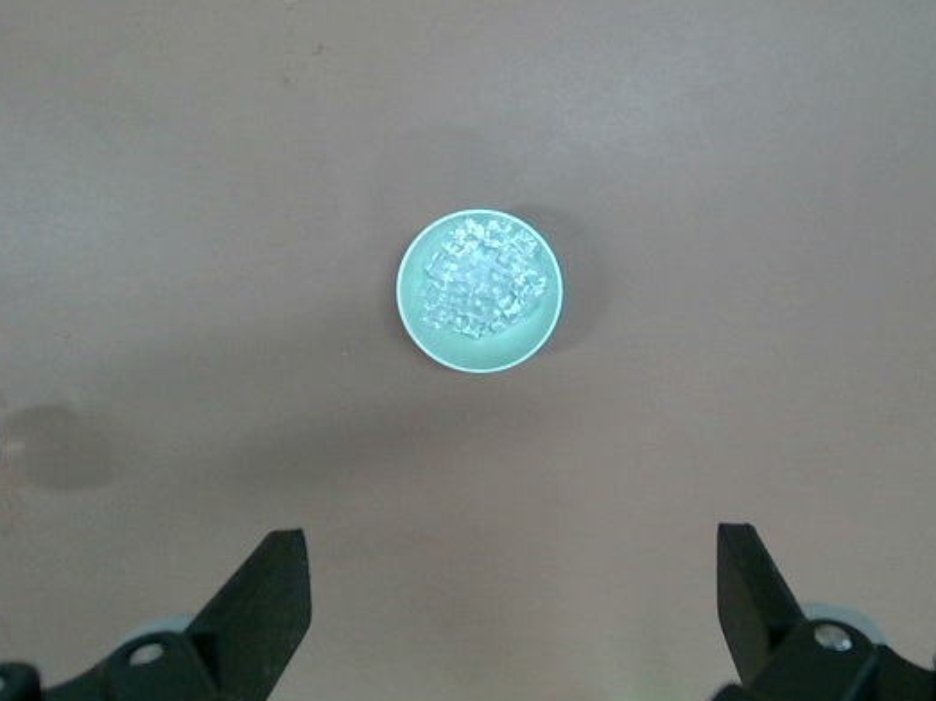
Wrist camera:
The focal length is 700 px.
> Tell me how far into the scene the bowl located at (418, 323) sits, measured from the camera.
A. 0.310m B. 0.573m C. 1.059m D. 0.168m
B
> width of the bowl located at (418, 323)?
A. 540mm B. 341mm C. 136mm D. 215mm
C
